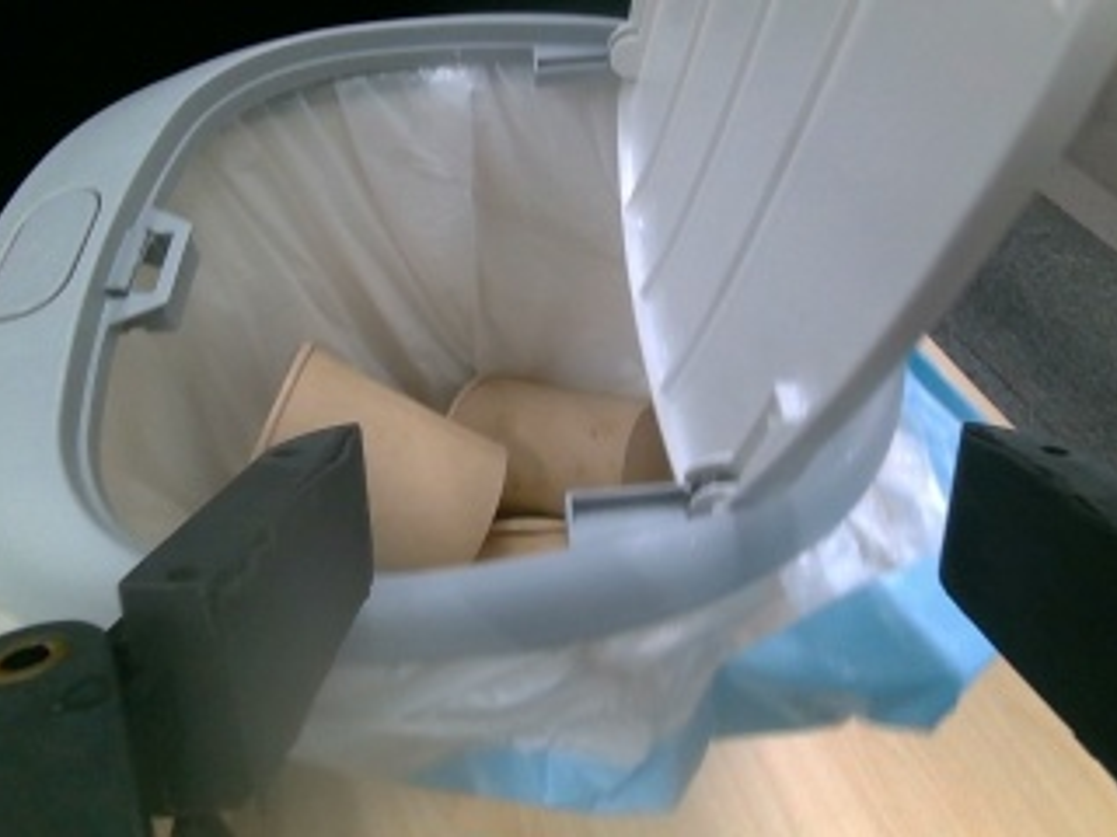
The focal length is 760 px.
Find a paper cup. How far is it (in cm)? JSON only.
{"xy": [581, 437], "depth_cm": 30.4}
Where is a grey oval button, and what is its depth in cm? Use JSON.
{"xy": [47, 245], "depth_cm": 17.3}
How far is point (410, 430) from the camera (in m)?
0.265
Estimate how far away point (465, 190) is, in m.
0.265
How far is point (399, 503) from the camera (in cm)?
25.6
